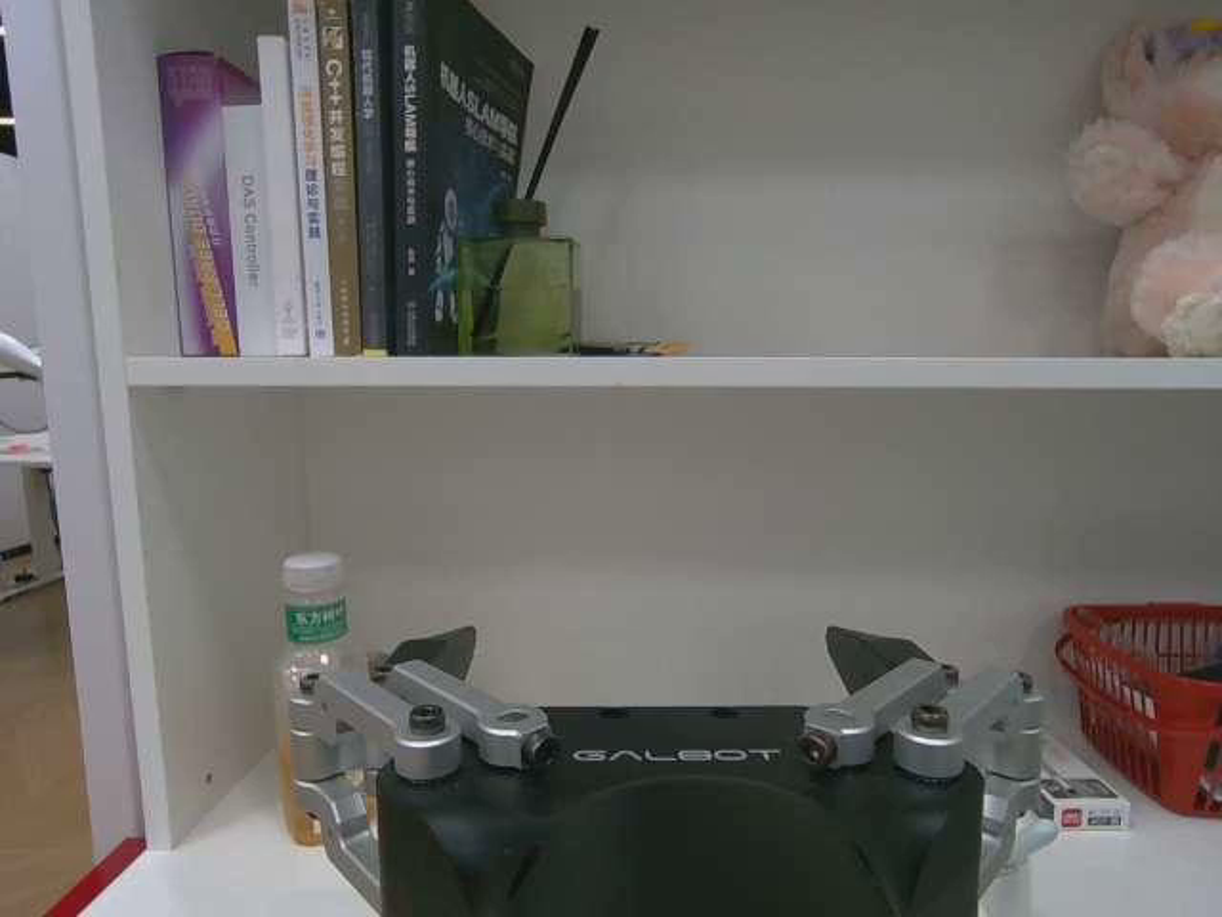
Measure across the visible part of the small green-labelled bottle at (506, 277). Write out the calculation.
Actual span: about 9.1 cm
Endpoints: (459, 277), (577, 277)
Span in the image = 577 - 459 = 118 px
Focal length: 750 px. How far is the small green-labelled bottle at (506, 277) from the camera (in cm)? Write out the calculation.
Depth = focal length * actual span / span in the image = 750 * 9.1 / 118 = 57.8 cm
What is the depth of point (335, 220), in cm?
51.3
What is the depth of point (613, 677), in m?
0.751
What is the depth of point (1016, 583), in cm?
71.7
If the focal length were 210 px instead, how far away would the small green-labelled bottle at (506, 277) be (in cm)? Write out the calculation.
Depth = focal length * actual span / span in the image = 210 * 9.1 / 118 = 16.2 cm
